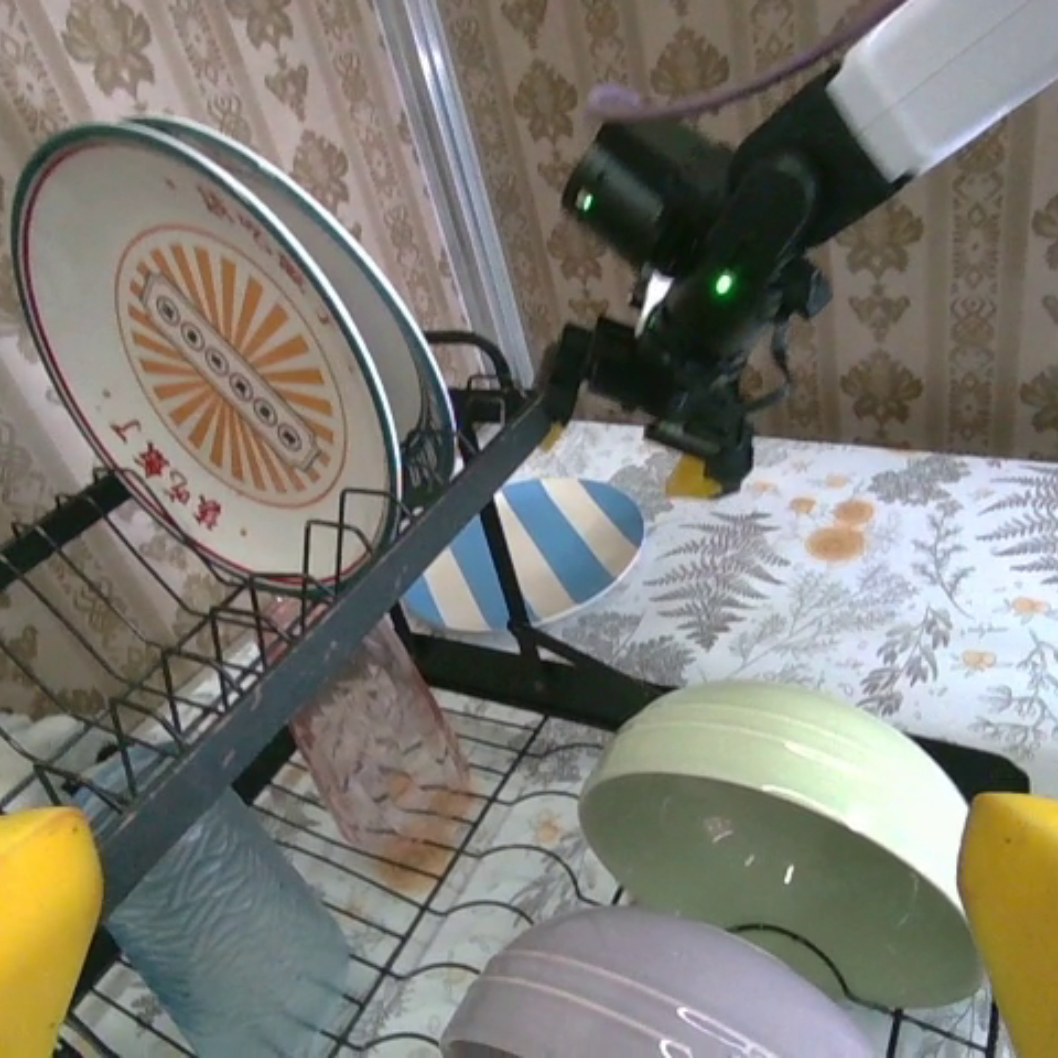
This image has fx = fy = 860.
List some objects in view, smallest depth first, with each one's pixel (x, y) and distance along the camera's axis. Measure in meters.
purple bowl: [622, 981]; 0.238 m
white plate: [415, 389]; 0.343 m
green bowl: [799, 823]; 0.349 m
white plate: [201, 353]; 0.352 m
blue glass: [245, 959]; 0.369 m
pink glass: [380, 750]; 0.470 m
blue striped plate: [569, 541]; 0.698 m

